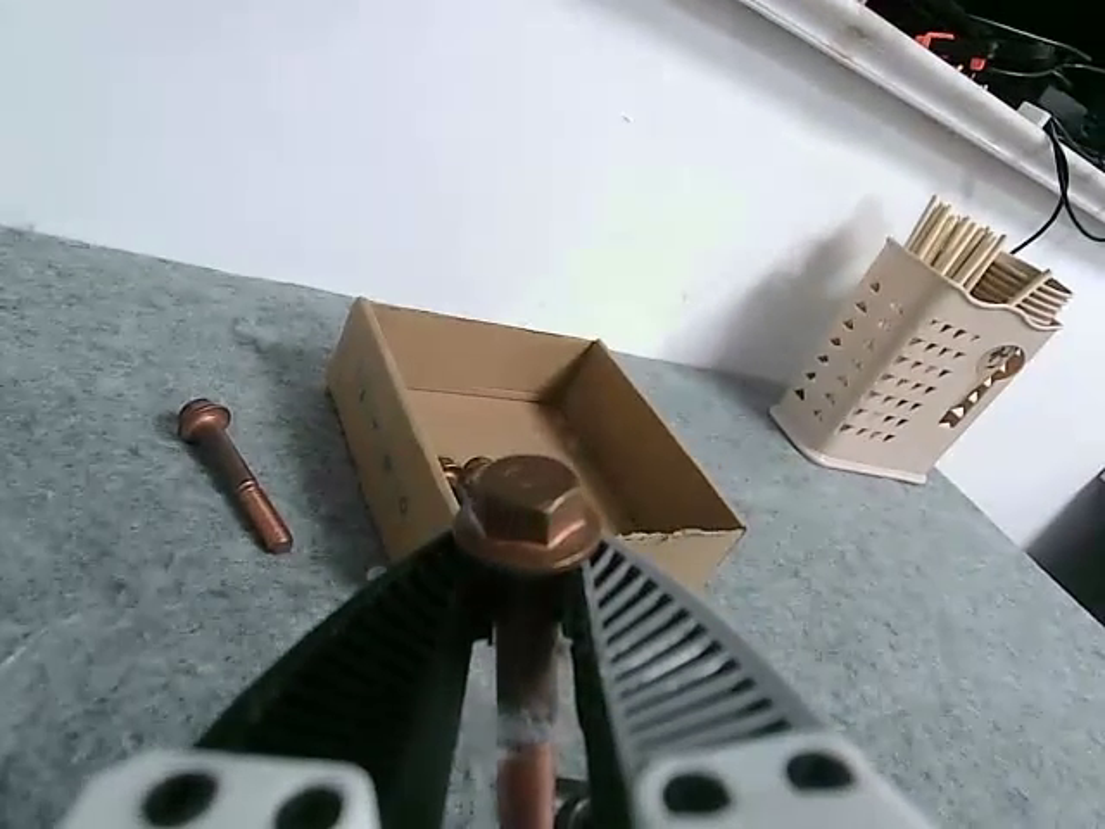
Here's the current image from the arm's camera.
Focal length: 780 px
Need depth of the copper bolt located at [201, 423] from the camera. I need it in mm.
The copper bolt located at [201, 423] sits 306 millimeters from the camera.
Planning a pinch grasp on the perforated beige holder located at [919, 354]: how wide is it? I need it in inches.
The real width of the perforated beige holder located at [919, 354] is roughly 5.2 inches.
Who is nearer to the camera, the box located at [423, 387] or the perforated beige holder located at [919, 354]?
The box located at [423, 387] and the perforated beige holder located at [919, 354] differ in depth, and the closer of them is the box.
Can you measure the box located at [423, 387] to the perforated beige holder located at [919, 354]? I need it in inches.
Straight-line distance, the box located at [423, 387] to the perforated beige holder located at [919, 354]: 13.5 inches.
